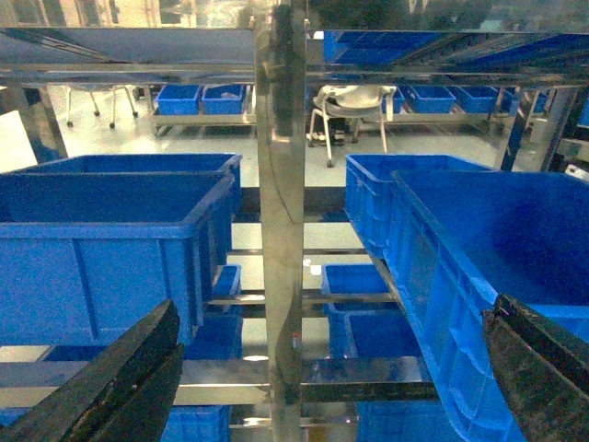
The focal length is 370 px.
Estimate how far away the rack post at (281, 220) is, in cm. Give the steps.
True span ~ 3.7 cm
Edge pixels: (261, 221), (303, 220)
Span in pixels = sqrt((303 - 261)**2 + (221 - 220)**2) = 42 px
Depth = focal length * true span / span in pixels = 370 * 3.7 / 42 = 32.6 cm
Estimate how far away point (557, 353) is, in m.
0.078
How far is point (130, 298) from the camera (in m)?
0.461
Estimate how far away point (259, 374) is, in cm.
46.0
